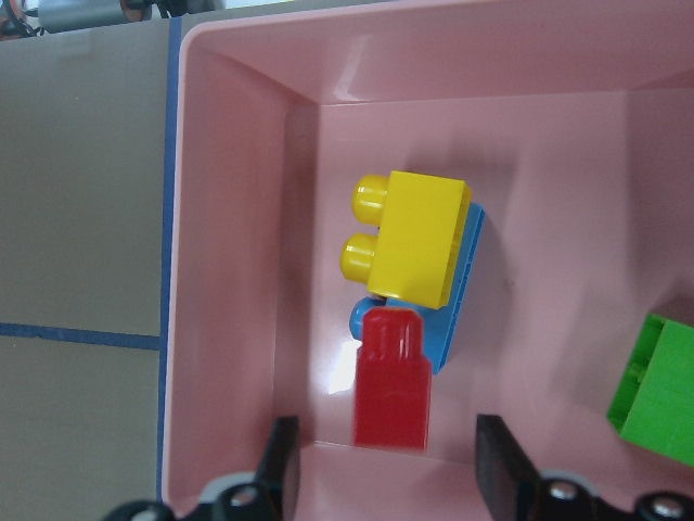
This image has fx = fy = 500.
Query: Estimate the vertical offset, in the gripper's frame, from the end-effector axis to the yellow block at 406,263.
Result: 4.6 cm up
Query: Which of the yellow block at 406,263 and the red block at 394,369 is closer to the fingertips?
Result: the red block
